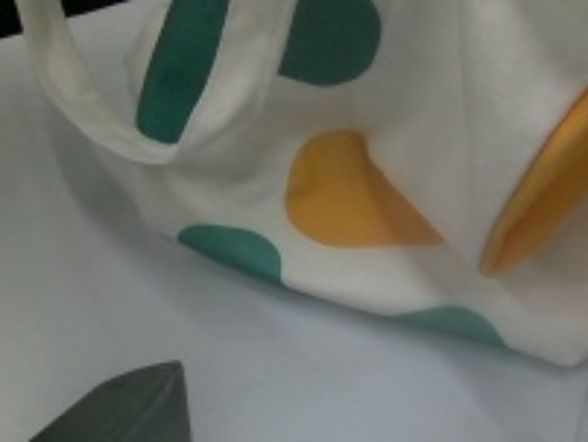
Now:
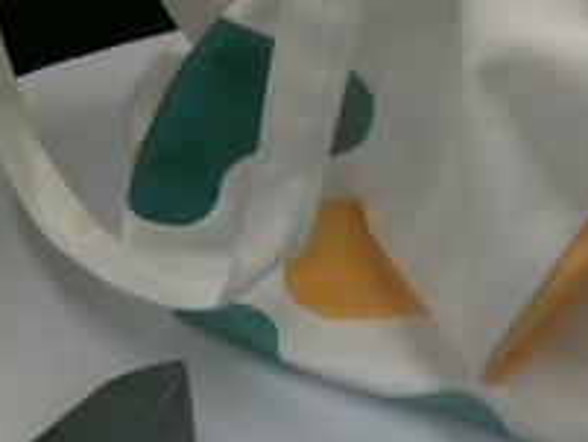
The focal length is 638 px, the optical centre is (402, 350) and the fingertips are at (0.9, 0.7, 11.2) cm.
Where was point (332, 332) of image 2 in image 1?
[334, 259]
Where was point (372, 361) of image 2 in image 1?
[373, 283]
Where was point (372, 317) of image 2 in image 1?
[374, 245]
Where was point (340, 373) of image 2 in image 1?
[341, 294]
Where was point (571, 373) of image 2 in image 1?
[566, 286]
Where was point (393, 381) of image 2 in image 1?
[393, 300]
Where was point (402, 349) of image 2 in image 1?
[402, 271]
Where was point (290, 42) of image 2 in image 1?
out of view
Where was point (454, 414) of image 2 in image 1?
[452, 331]
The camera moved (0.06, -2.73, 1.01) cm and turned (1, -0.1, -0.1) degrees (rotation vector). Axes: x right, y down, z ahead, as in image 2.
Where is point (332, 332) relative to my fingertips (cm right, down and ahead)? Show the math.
Match in image 1: (334, 259)
Lens distortion: small
Corrected for the turn = (334, 259) rotated by (-1, 0.1, 0.1) degrees = (335, 270)
Disparity in y = 270 - 332 = -62 px
Pixels from centre = 270 - 350 = -80 px
Depth = (focal length * move down - pixels from centre * move ahead) / disparity = (638 * (-2.73) - (-80) * 1.01) / (-62) = (-1741.74 - (-80.8)) / (-62) = -1660.94 / (-62) = 26.8 cm
Right of the camera = (x - centre x) * depth / focal length = (332 - 402) * 26.8 / 638 = -2.9 cm
Down from the camera = (y - centre y) * depth / focal length = (332 - 350) * 26.8 / 638 = -0.8 cm
Offset = (right, down, depth) - fingertips = (-2.9, -0.8, 26.8) - (0.9, 0.7, 11.2) = (-3.8, -1.5, 15.6) cm
If I closed now, would that point be between the fingertips? no
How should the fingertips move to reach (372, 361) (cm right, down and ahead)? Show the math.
Match in image 1: (373, 283)
Lens distortion: small
Corrected for the turn = (373, 283) rotated by (-1, 0.1, 0.1) degrees = (374, 294)
Disparity in y = 294 - 361 = -67 px
Pixels from centre = 294 - 350 = -56 px
Depth = (focal length * move down - pixels from centre * move ahead) / disparity = (638 * (-2.73) - (-56) * 1.01) / (-67) = (-1741.74 - (-56.56)) / (-67) = -1685.18 / (-67) = 25.2 cm
Right of the camera = (x - centre x) * depth / focal length = (372 - 402) * 25.2 / 638 = -1.2 cm
Down from the camera = (y - centre y) * depth / focal length = (361 - 350) * 25.2 / 638 = 0.4 cm
Offset = (right, down, depth) - fingertips = (-1.2, 0.4, 25.2) - (0.9, 0.7, 11.2) = (-2.1, -0.3, 14.0) cm
If I closed now, would that point be between the fingertips? no
